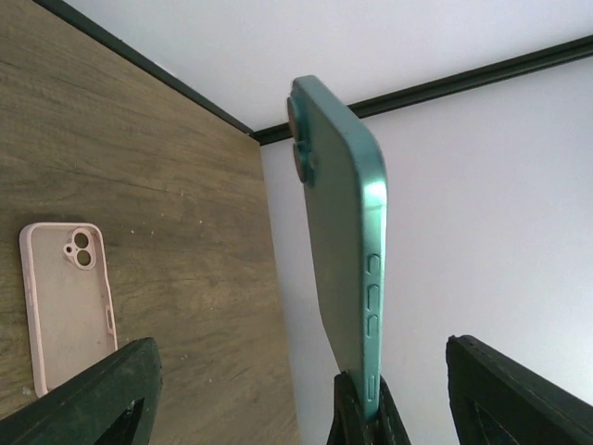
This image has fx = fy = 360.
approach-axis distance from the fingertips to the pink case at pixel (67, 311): 7.6 in
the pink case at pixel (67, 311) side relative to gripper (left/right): left
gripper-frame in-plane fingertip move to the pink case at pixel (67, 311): 8.4 in left; 5.4 in down
